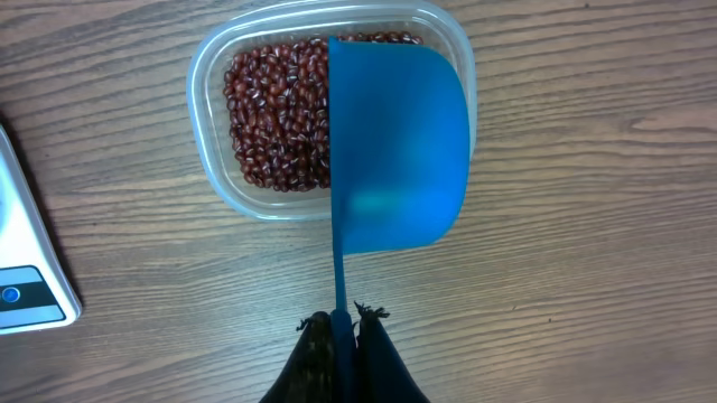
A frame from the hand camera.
Q: is the white scale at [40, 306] on the gripper's right side
a: No
b: Yes
A: a
Q: Robot, how far forward along the gripper's axis is the white scale from your fingertips?
a: 5.8 inches
b: 3.4 inches
A: a
